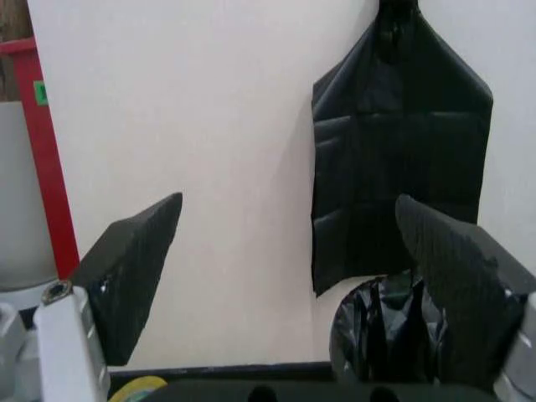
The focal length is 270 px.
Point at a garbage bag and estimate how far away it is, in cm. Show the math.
Pixel: (403, 109)
Edge pixels: (315, 147), (486, 147)
Size in the image = 486 - 315 = 171 px
Real size ~ 29.1 cm
Distance from the camera = focal length * real size / size in the image = 270 * 29.1 / 171 = 45.9 cm
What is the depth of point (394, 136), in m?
0.464
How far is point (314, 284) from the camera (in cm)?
49.6
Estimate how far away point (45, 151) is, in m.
0.642
